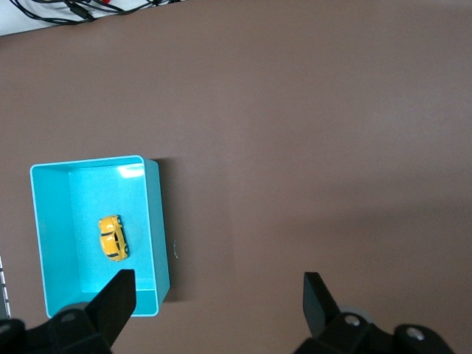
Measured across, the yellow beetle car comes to 5 cm.
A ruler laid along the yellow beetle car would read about 10 cm.
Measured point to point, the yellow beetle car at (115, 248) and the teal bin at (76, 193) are 17 cm apart.
